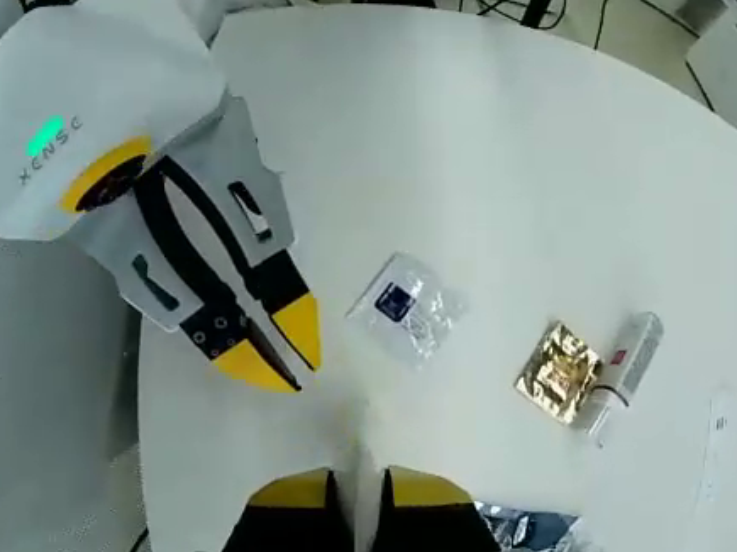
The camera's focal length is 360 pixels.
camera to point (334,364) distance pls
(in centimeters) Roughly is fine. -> Maybe 24 centimeters.
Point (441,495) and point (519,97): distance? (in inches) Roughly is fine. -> My estimate is 14 inches.
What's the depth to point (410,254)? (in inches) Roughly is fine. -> The camera is 10 inches from point (410,254).
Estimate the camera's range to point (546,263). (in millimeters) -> I'd estimate 266 millimeters.
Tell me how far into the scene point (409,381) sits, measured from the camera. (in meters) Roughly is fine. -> About 0.24 meters from the camera.
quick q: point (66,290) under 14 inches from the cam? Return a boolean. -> true
